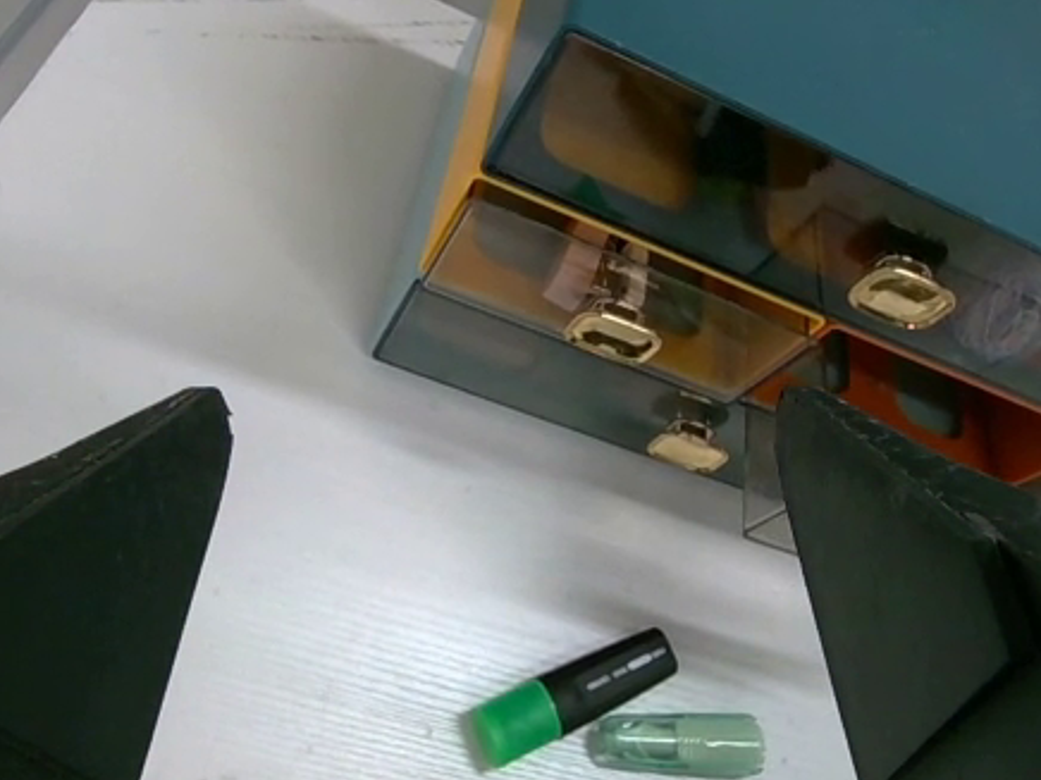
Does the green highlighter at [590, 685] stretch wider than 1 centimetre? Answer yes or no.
Yes
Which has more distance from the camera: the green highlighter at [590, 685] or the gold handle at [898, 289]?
The green highlighter
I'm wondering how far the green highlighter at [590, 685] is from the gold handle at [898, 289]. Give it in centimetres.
Roughly 22 centimetres
